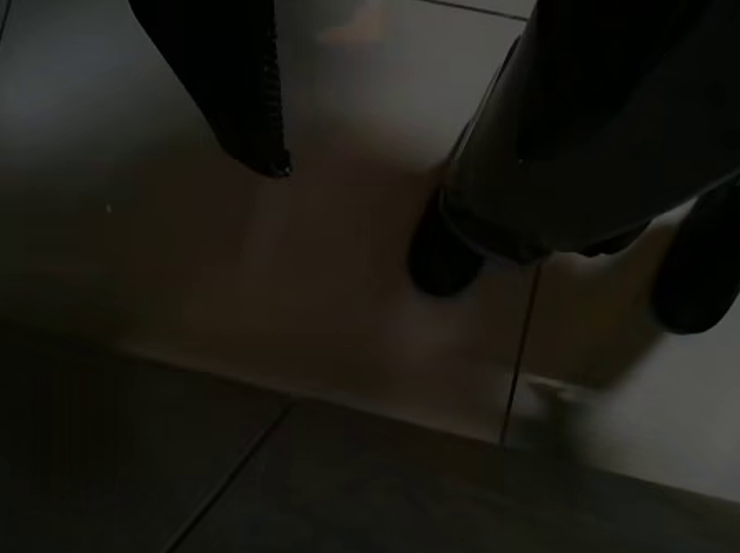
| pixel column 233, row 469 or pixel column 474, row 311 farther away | pixel column 474, row 311 |
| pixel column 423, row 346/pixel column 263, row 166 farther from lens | pixel column 423, row 346 |
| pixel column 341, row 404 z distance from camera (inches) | 23 |
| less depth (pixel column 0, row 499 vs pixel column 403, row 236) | pixel column 0, row 499 |
